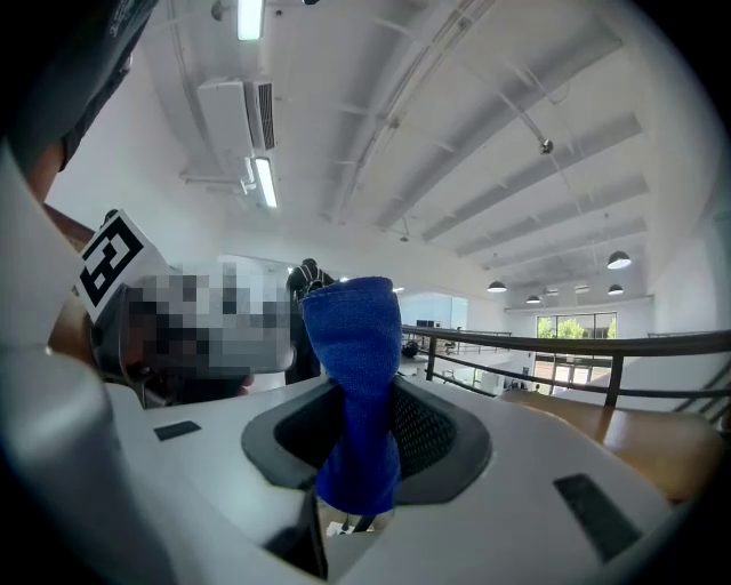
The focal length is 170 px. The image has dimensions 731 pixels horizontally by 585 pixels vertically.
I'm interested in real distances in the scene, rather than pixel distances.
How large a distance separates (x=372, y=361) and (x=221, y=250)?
5.049 metres

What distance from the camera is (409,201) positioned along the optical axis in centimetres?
341.1

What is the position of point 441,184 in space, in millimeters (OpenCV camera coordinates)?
(1530, -2144, 2969)

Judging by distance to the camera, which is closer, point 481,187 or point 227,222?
point 481,187

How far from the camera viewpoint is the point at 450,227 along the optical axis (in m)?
4.113

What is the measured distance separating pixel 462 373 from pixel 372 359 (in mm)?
8564

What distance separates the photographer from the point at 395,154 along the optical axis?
2.367 metres

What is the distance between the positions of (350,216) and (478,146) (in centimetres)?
313.2

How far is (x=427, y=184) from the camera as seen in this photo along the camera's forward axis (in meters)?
2.847

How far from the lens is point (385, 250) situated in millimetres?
4787

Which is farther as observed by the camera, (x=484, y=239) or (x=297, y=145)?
(x=484, y=239)

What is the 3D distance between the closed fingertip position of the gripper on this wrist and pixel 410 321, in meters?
6.475

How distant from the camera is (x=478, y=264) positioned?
5.737m

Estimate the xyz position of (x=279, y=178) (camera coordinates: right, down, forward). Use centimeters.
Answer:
(-164.9, -219.7, 281.6)

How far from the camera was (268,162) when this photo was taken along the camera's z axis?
5.987ft

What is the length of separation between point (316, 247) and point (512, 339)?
422.4 cm

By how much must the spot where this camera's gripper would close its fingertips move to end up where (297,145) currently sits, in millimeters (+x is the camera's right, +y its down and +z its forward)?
(-1040, -2348, 2034)

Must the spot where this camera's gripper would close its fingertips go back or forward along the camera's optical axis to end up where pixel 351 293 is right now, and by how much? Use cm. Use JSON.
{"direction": "back", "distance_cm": 1.9}

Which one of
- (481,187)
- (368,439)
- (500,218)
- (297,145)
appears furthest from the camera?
(500,218)

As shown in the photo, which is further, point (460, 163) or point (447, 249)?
point (447, 249)

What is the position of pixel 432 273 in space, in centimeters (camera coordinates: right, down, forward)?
(217.5, -59.6, 534.2)

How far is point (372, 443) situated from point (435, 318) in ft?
22.396

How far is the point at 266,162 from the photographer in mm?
1813

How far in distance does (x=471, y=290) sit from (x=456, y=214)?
10.462 feet

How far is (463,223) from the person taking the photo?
3.969 meters

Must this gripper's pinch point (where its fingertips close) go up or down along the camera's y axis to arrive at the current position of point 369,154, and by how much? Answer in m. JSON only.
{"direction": "up", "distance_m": 2.025}

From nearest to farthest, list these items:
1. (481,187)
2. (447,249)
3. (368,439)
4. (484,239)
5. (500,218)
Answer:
(368,439), (481,187), (500,218), (484,239), (447,249)
